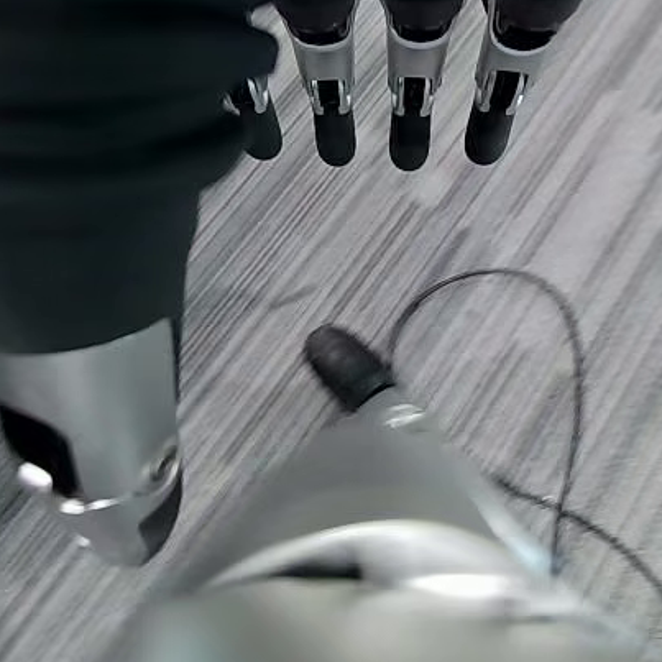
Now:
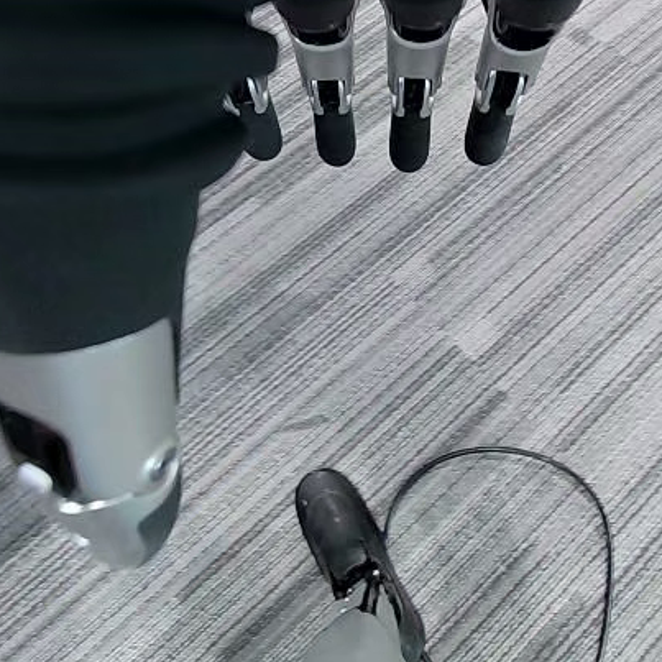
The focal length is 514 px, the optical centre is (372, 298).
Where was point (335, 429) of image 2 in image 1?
[325, 294]
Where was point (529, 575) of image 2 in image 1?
[517, 367]
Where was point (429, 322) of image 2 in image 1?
[387, 184]
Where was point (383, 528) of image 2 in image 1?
[388, 362]
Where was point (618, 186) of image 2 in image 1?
hidden
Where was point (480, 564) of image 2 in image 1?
[476, 368]
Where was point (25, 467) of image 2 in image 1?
on the gripper
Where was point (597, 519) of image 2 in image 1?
[562, 311]
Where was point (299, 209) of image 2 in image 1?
hidden
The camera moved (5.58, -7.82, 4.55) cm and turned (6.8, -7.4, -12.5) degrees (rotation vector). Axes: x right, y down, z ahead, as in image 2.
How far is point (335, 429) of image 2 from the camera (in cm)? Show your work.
In image 1: (325, 294)
Lens distortion: small
With the camera's turn undone = (325, 294) rotated by (-6.8, 7.4, 12.5) degrees = (386, 352)
Shift in y = 352 - 429 = -77 px
Pixels from centre = 352 - 298 = 54 px
Depth = (focal length * move down - pixels from centre * move ahead) / shift = (514 * (-7.82) - 54 * 4.55) / (-77) = (-4019.48 - 245.7) / (-77) = -4265.18 / (-77) = 55.4 cm
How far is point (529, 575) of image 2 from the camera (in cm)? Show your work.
In image 1: (517, 367)
Lens distortion: small
With the camera's turn undone = (517, 367) rotated by (-6.8, 7.4, 12.5) degrees = (569, 475)
Shift in y = 475 - 575 = -100 px
Pixels from centre = 475 - 298 = 177 px
Depth = (focal length * move down - pixels from centre * move ahead) / shift = (514 * (-7.82) - 177 * 4.55) / (-100) = (-4019.48 - 805.35) / (-100) = -4824.83 / (-100) = 48.2 cm
